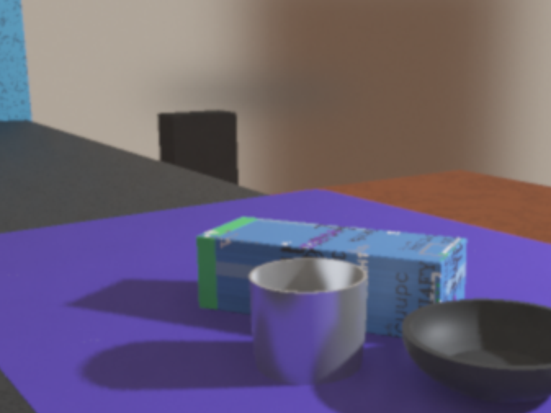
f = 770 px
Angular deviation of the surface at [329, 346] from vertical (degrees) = 3
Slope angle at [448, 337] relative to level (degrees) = 44
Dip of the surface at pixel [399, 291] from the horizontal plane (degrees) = 90
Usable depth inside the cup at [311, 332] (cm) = 4.1
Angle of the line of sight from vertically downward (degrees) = 78
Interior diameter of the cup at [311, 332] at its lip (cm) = 5.6
